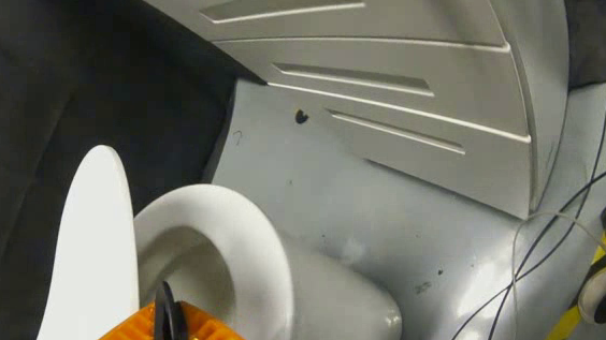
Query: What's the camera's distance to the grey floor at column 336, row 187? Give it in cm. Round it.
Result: 83 centimeters
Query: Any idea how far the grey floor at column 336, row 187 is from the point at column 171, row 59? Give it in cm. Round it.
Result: 71 centimeters
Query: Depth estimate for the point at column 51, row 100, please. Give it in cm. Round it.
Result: 77 centimeters
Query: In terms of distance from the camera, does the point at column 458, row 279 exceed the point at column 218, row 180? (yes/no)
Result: no
